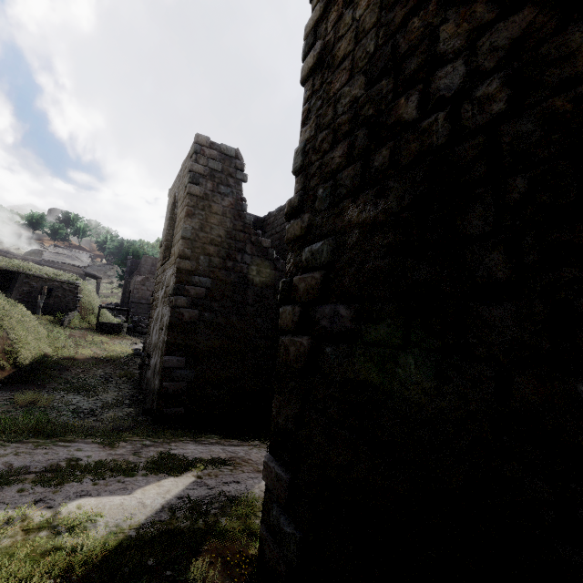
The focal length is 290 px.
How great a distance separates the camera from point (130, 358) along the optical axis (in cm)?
1745

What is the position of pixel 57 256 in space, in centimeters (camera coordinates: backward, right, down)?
(-4088, -3276, -492)

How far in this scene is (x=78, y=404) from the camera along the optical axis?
33.0 ft

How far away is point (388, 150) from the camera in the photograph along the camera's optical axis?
9.69 feet

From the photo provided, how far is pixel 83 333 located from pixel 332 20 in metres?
21.9

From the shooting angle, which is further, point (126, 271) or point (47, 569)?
point (126, 271)

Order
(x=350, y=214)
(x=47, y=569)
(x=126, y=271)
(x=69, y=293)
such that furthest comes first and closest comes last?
(x=126, y=271), (x=69, y=293), (x=47, y=569), (x=350, y=214)

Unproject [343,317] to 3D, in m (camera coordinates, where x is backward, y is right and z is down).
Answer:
(-3.16, 0.57, 0.28)

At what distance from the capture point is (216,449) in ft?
26.1

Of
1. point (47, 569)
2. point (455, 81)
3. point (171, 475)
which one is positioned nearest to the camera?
point (455, 81)

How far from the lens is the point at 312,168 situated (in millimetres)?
4227

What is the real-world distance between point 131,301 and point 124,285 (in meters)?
7.98

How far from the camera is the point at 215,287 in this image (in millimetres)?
11000

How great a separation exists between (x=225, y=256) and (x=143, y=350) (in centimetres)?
743

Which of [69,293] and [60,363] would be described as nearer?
[60,363]

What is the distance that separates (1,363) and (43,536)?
33.1 feet

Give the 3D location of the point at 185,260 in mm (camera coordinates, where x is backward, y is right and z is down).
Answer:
(-10445, -3803, -1093)

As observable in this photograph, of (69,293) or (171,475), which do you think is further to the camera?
(69,293)

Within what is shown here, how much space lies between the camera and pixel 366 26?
3.60 m

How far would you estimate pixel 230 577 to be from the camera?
4.00 metres

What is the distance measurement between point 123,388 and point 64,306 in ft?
43.3

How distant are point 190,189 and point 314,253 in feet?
28.5

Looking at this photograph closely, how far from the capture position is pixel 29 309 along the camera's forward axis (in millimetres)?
21109
